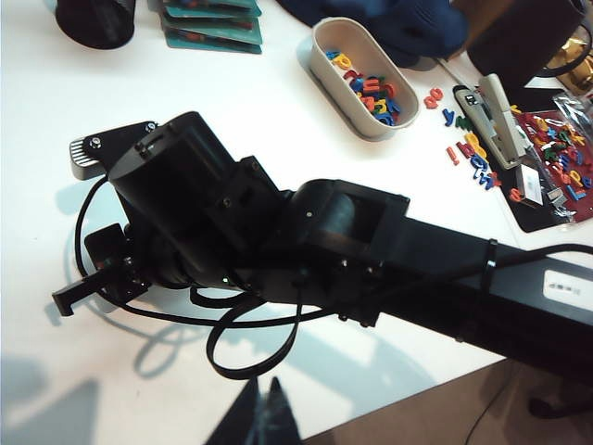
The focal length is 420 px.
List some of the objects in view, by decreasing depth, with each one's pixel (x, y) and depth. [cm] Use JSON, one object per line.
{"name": "colorful plastic letter", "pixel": [464, 123], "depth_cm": 72.2}
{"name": "colorful plastic letter", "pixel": [436, 93], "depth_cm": 72.1}
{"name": "gray stapler", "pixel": [488, 109], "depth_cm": 72.1}
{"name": "colorful plastic letter", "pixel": [471, 138], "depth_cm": 71.0}
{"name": "colorful plastic letter", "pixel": [448, 115], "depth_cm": 70.8}
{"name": "colorful plastic letter", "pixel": [466, 149], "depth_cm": 69.2}
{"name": "dark blue cap", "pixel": [407, 31], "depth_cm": 64.9}
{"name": "colorful plastic letter", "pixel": [341, 60], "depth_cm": 64.5}
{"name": "beige plastic container", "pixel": [345, 34], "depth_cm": 63.4}
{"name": "teal card pack", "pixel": [174, 39], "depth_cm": 53.6}

